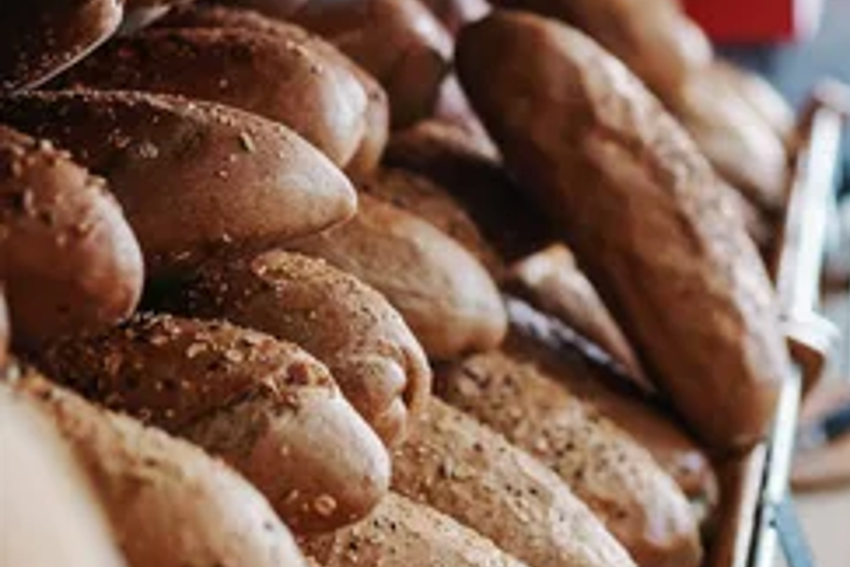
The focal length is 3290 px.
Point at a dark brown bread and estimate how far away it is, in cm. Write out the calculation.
Location: (634, 218)
Opposite edges: (501, 15), (767, 425)
Size in pixels = √((767 - 501)² + (425 - 15)²) = 489 px
Real size ≈ 28.6 cm
Depth = focal length × real size / size in pixels = 3290 × 28.6 / 489 = 192.4 cm
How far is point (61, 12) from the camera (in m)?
1.403
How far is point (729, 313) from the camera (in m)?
1.912
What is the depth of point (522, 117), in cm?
193.9
